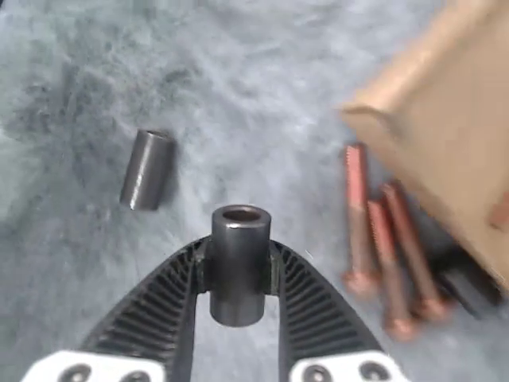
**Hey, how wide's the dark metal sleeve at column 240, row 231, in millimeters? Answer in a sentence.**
To grasp the dark metal sleeve at column 240, row 231, the gripper must open about 17 mm.

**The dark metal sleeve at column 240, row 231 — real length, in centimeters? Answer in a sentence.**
The true length of the dark metal sleeve at column 240, row 231, not its pixel size, is 3.9 cm.

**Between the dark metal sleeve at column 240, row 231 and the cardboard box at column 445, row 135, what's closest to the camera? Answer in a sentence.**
Of the dark metal sleeve at column 240, row 231 and the cardboard box at column 445, row 135, the camera is closer to the dark metal sleeve.

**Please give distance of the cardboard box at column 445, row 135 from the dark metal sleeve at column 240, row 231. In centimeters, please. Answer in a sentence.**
The cardboard box at column 445, row 135 and the dark metal sleeve at column 240, row 231 sit about 12.0 cm from each other.

